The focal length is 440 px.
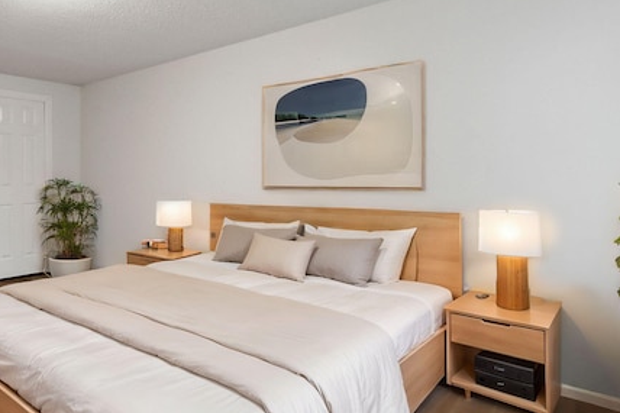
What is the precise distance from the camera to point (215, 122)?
417cm

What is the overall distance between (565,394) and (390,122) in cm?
190

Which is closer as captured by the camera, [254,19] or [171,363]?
[171,363]

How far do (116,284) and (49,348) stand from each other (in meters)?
0.88

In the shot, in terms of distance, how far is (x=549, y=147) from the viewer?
2742mm

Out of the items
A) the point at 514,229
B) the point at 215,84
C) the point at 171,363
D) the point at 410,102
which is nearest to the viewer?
the point at 171,363

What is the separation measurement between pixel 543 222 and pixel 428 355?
3.42ft

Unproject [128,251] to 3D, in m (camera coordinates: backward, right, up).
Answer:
(-4.65, -2.00, -0.49)

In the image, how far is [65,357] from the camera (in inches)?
65.7

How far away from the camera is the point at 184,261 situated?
11.6 ft

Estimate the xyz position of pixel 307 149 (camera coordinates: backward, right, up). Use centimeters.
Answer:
(-361, -3, 47)

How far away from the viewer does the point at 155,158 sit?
471 cm

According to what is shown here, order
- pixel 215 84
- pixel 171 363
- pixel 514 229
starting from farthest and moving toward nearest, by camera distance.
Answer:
pixel 215 84 → pixel 514 229 → pixel 171 363

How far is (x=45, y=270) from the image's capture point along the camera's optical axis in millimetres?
5401

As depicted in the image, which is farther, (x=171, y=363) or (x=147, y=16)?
(x=147, y=16)

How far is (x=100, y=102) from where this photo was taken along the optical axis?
5281mm

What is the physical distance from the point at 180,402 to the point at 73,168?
514 centimetres

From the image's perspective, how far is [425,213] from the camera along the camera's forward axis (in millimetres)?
3099

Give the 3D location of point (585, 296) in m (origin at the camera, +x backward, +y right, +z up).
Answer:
(-2.72, 1.50, -0.48)

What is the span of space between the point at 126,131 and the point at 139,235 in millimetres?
1260

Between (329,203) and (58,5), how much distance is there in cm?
252

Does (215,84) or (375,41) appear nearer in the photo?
(375,41)

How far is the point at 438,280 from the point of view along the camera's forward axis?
3053 millimetres
